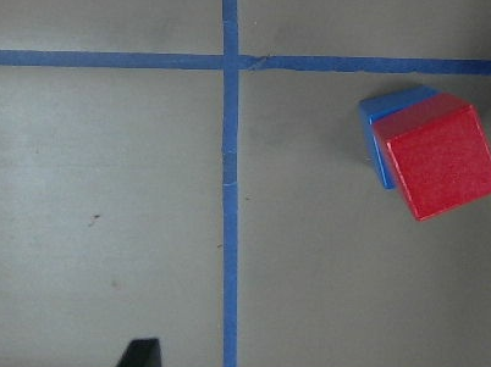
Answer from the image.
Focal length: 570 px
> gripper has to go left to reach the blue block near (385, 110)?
no
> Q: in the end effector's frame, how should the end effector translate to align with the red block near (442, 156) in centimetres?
6.8 to the right and 3.6 up
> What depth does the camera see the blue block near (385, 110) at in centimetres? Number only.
33.8
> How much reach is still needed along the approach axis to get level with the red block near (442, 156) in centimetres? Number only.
13.9
